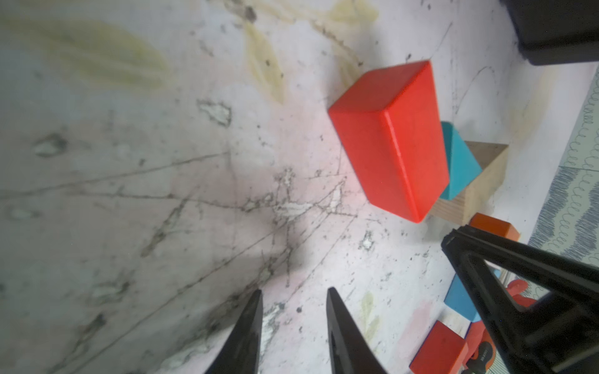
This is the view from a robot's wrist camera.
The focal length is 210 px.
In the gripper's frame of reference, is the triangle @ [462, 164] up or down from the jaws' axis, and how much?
up: 4.7 centimetres
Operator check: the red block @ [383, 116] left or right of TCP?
right
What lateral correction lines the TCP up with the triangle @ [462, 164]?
right: 8.6 centimetres
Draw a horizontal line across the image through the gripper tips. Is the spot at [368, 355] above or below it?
below
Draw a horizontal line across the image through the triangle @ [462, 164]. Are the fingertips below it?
yes
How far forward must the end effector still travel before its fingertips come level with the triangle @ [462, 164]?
3.8 centimetres
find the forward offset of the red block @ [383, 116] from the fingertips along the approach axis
0.9 centimetres
